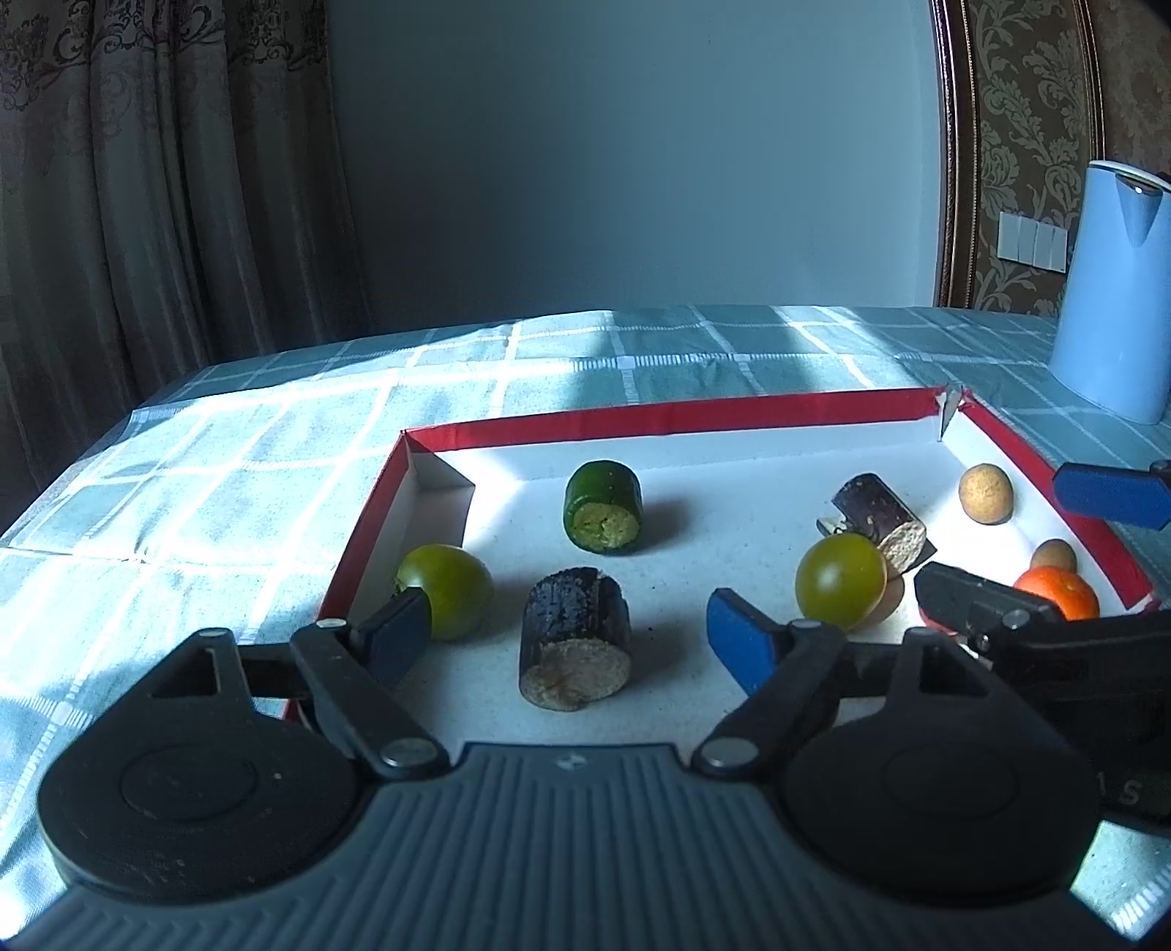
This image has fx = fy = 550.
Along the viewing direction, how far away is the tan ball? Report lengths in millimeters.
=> 206 mm
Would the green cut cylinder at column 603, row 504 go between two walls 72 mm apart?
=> Yep
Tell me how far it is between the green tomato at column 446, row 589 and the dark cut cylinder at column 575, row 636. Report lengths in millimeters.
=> 53 mm
